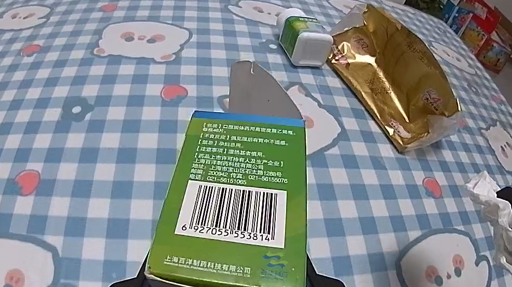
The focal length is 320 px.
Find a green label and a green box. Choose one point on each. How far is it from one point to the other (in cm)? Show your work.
Green label: at (295, 24), depth ≈ 29.2 cm
Green box: at (226, 260), depth ≈ 8.9 cm
Offset in the image plane ≈ 19.4 cm
Depth offset = 29.2 − 8.9 = 20.3 cm
Distance = √(offset in the image plane² + depth offset²) = √(19.4² + 20.3²) = 28.1 cm
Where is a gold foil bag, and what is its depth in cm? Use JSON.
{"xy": [378, 57], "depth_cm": 30.8}
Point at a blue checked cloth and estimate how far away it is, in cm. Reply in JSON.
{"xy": [15, 190], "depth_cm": 20.1}
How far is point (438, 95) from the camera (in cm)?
24.3
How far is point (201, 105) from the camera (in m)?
0.266
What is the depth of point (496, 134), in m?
0.323
